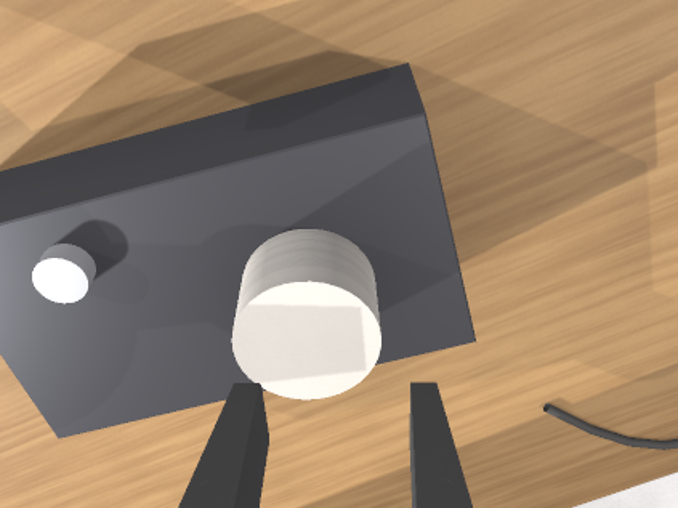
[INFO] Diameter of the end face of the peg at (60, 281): 1.2 centimetres
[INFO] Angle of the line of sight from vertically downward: 31°
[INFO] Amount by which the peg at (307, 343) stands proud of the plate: 2.3 centimetres
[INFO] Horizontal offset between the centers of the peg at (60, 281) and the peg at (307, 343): 5.7 centimetres
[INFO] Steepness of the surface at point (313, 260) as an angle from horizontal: 90°
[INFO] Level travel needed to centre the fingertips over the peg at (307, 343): 0.6 centimetres
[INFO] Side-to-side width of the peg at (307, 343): 3.3 centimetres
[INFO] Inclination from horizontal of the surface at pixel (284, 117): 90°
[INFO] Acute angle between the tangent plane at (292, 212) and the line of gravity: 90°
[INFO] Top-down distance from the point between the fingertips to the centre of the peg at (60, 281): 6.3 centimetres
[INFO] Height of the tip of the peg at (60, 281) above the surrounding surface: 0.7 centimetres
